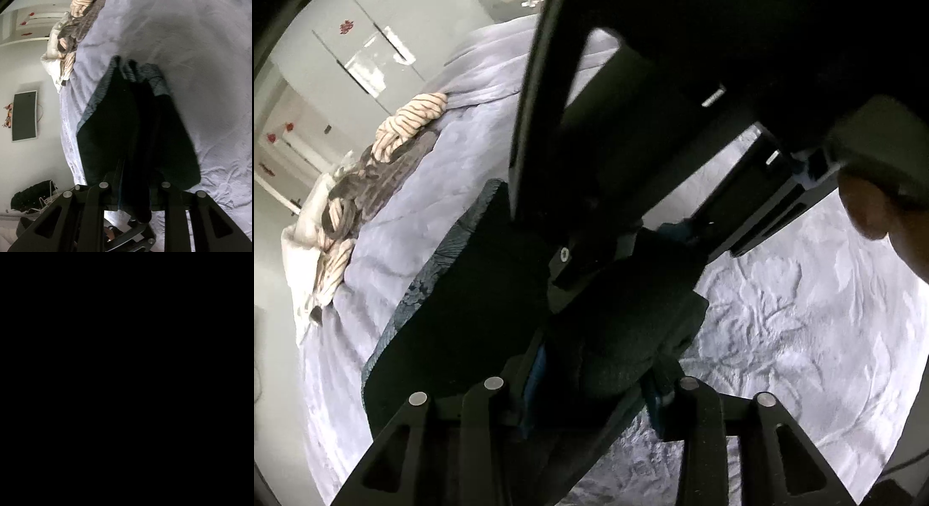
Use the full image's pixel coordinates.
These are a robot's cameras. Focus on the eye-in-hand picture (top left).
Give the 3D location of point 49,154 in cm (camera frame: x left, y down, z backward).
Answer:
(101.1, 36.0, -130.7)

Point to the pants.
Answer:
[136,126]

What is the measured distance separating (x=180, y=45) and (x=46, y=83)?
2.01 metres

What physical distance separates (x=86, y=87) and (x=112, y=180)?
365 millimetres

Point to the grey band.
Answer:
(155, 81)

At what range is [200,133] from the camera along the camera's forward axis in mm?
113

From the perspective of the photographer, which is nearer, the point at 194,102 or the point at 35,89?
the point at 194,102

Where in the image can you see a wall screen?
(24, 116)

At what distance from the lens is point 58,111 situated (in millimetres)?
1562

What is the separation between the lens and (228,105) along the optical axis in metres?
0.08

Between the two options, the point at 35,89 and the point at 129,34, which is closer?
the point at 129,34

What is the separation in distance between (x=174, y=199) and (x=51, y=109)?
1844mm

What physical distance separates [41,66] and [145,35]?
7.052 feet

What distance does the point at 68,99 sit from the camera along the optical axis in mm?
645

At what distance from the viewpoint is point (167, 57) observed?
134 mm

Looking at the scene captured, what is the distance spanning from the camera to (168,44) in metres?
0.13

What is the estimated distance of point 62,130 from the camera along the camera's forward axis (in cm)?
85.1

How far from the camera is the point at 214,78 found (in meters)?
0.09

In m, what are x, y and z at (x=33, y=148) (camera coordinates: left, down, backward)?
(1.197, 0.270, -1.176)

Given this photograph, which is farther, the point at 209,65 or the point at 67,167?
the point at 67,167
